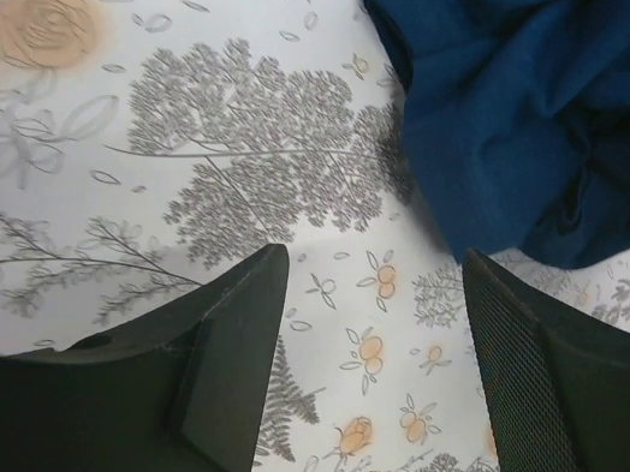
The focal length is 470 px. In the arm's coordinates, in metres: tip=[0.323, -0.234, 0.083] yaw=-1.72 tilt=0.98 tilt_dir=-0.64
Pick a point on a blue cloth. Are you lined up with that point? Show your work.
Blue cloth: pixel (572, 21)
Where the gripper would land if lowered straight down: (289, 235)
Error right in the picture ≈ 0.121 m
Error up in the picture ≈ 0.099 m
Picture right, in the arm's axes = (cos(yaw), sin(yaw)) = (cos(-1.72), sin(-1.72)) = (-0.149, -0.989)
Picture up, in the arm's axes = (-sin(yaw), cos(yaw)) = (0.989, -0.149)
Move = error right × picture right + error up × picture up = 0.121 × (-0.149, -0.989) + 0.099 × (0.989, -0.149) = (0.080, -0.134) m
Goal = tip + move = (0.323, -0.234) + (0.080, -0.134) = (0.403, -0.368) m
Length of the move = √(0.080² + (-0.134)²) = 0.156 m
Lined up (within 0.02 m)? 0.156 ≥ 0.02, so no
